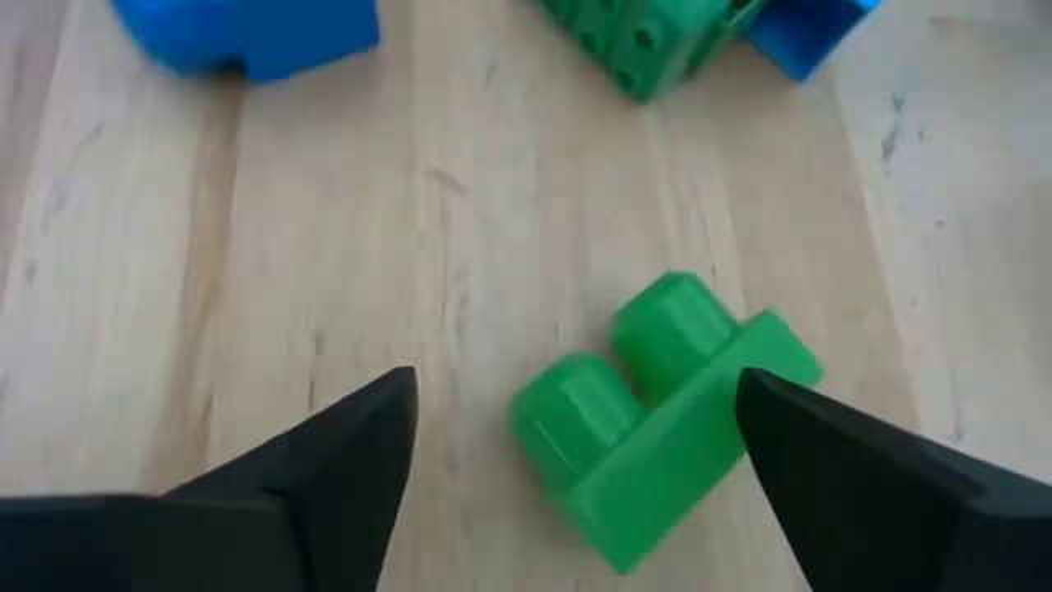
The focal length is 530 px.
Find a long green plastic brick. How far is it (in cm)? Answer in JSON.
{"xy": [630, 453], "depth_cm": 10.4}
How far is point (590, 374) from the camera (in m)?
0.112
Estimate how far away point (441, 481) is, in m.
0.122
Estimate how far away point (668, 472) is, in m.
0.106
